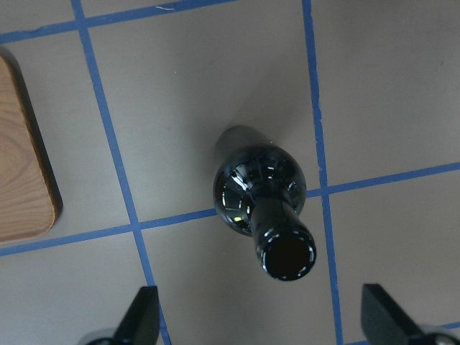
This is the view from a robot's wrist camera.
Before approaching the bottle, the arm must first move 0.6 centimeters right and 4.3 centimeters up.
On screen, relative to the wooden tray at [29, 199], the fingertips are lower.
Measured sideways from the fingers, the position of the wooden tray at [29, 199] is 25.6 centimeters left.
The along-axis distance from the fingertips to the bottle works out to 7.6 centimeters.
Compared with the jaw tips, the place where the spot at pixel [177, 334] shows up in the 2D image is lower.
